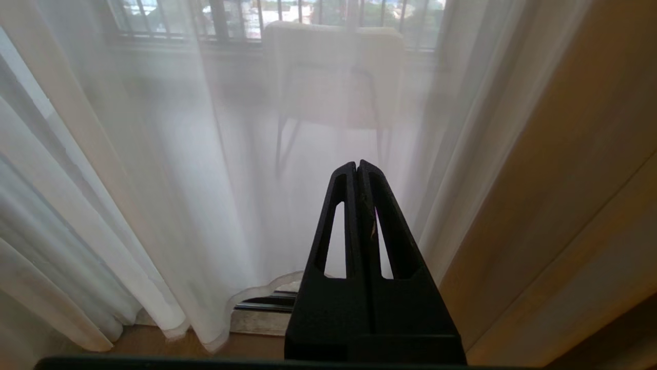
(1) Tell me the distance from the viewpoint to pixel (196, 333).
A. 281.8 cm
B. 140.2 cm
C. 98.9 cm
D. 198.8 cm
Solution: C
